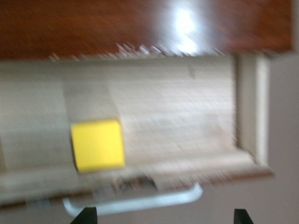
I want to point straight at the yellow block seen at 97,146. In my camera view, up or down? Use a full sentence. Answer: From the wrist cam's viewpoint, getting the tool on the yellow block seen at 97,146 means going up.
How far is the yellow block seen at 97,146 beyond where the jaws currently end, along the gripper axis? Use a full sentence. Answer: The remaining forward travel before the fingers are even with the yellow block seen at 97,146 is 10.7 cm.
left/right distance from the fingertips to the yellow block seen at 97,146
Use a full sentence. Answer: To line the gripper up with the yellow block seen at 97,146, it needs to move 8.6 cm to the left.
